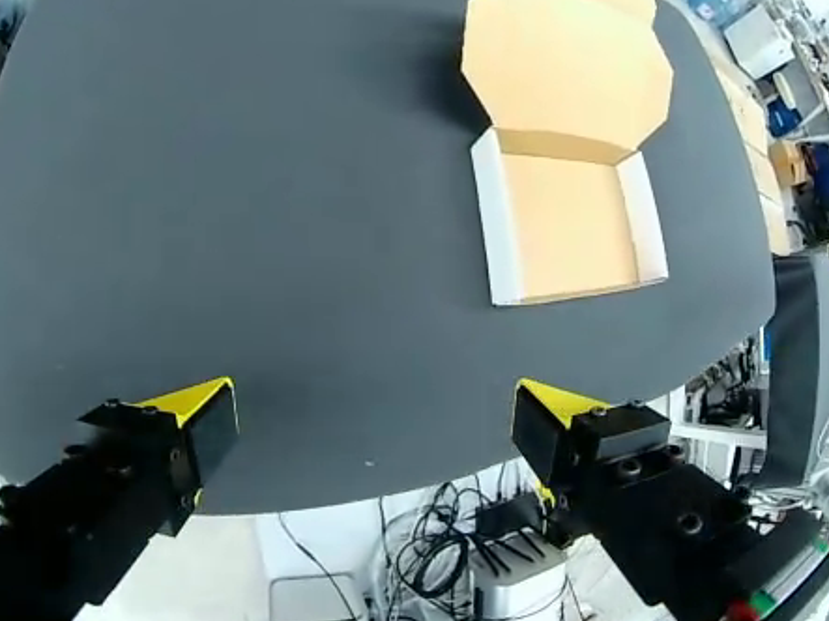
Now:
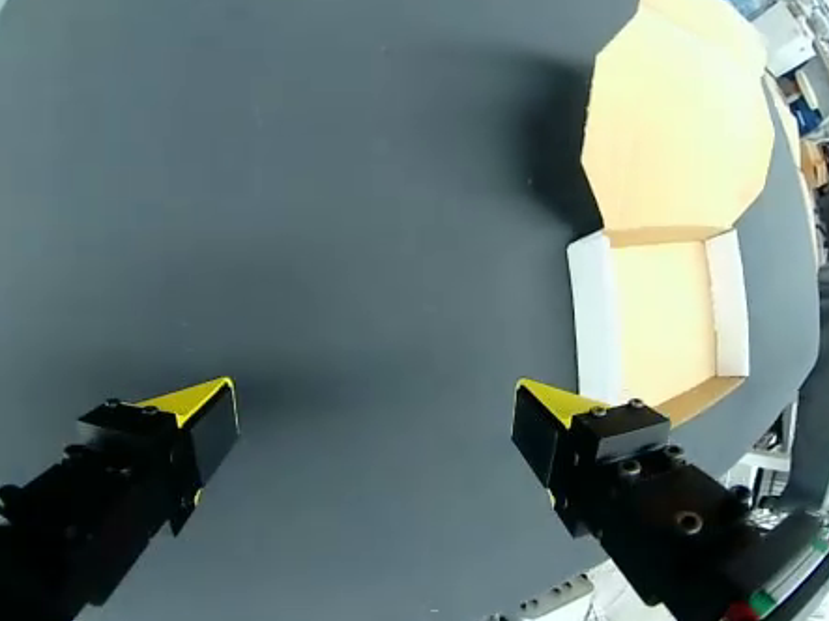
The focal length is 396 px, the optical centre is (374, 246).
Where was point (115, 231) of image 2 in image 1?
[136, 127]
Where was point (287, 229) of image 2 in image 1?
[257, 124]
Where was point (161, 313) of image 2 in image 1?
[163, 179]
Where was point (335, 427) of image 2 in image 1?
[281, 262]
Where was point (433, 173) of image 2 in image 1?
[363, 93]
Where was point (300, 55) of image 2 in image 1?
[275, 19]
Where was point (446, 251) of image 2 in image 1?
[370, 143]
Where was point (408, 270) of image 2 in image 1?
[341, 154]
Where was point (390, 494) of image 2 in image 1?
[322, 326]
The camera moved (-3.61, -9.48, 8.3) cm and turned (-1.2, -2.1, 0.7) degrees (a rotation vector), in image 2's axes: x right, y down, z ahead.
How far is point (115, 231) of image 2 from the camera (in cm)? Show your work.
Match in image 1: (136, 127)
Lens distortion: too large to triangulate
Depth ~ 20.2 cm
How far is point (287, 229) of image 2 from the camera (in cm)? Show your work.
Match in image 1: (257, 124)
Lens distortion: too large to triangulate
Depth ~ 22.1 cm
